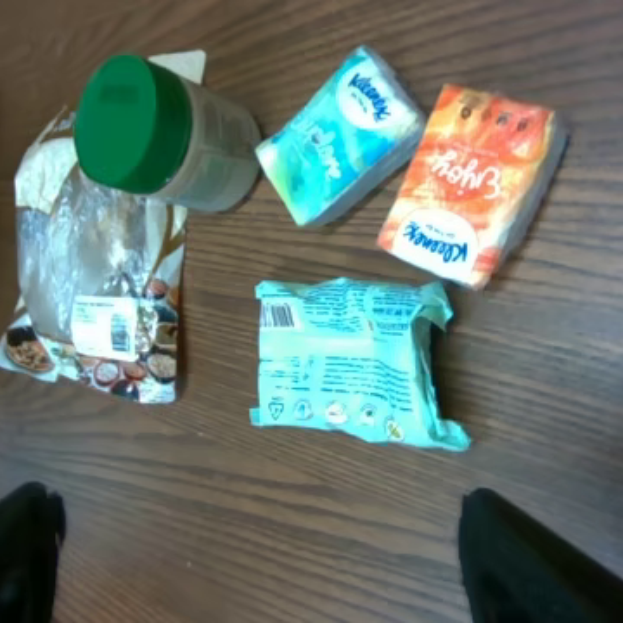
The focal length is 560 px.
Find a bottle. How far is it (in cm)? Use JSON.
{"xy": [166, 139], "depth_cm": 26.4}
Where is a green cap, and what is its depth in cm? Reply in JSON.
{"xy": [132, 127], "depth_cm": 26.6}
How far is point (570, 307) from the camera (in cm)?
22.6
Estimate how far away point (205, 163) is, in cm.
28.8
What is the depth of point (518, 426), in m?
0.24
